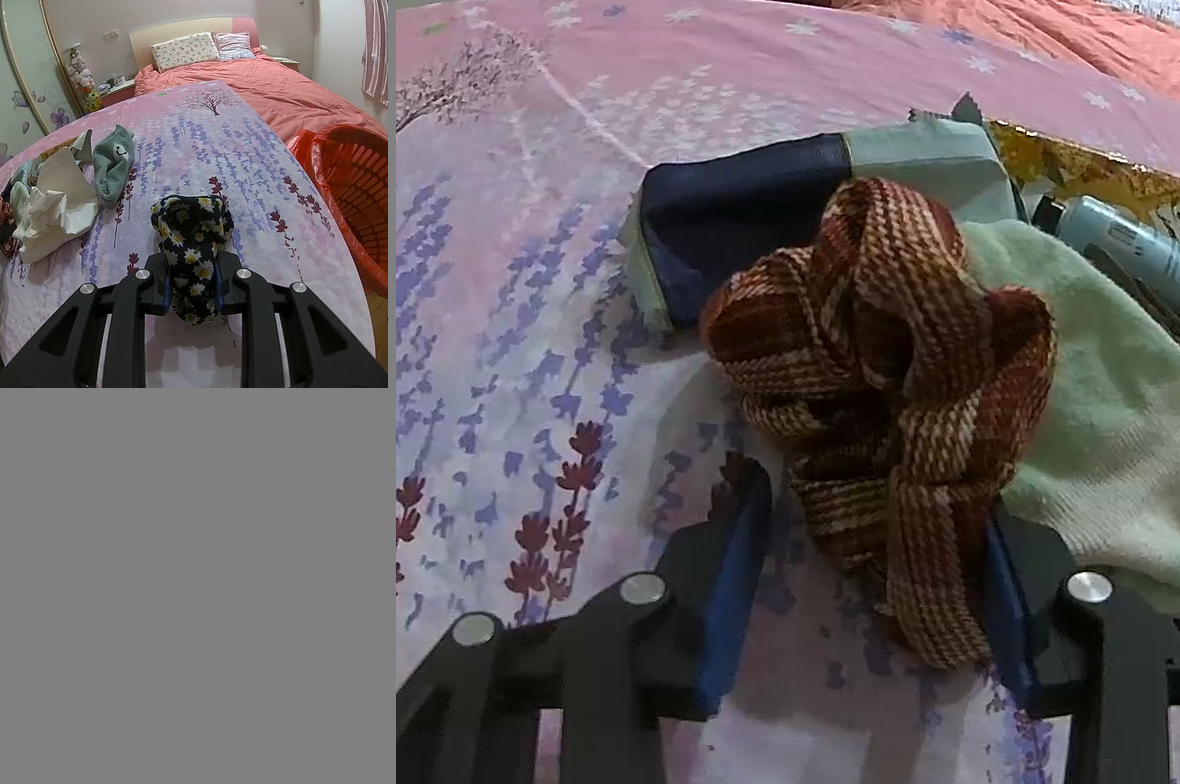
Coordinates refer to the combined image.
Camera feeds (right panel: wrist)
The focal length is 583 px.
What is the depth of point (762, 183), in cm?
15.0
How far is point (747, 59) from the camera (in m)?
0.274
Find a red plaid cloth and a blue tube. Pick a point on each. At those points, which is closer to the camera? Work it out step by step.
Red plaid cloth: pixel (886, 369), depth ≈ 10.4 cm
Blue tube: pixel (1178, 275), depth ≈ 16.6 cm
Comparison: 10.4 < 16.6
Closer: red plaid cloth
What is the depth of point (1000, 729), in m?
0.103
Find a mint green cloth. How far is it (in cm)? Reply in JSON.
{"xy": [1131, 444], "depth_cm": 13.1}
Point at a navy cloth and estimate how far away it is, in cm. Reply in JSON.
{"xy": [735, 217], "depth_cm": 15.0}
